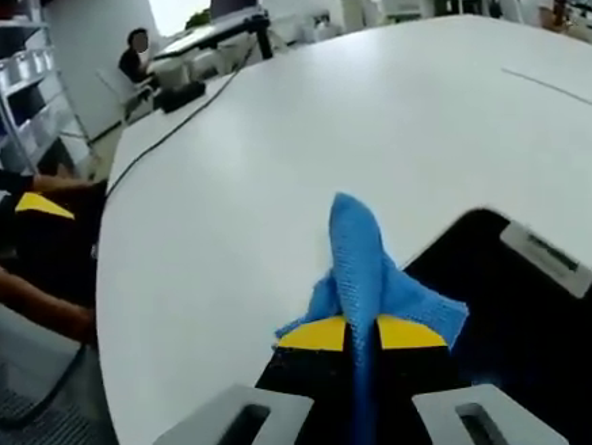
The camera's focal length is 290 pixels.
| the spot at pixel [332, 280] range from camera | 0.130m |
| viewer distance to the spot at pixel [214, 14] | 0.771m |
| the spot at pixel [374, 88] distance from viewpoint | 0.329m |
| range offset the spot at pixel [109, 106] behind the spot at pixel [198, 391] | 3.721m |
| closer: the spot at pixel [352, 27] or the spot at pixel [344, 216] | the spot at pixel [344, 216] |
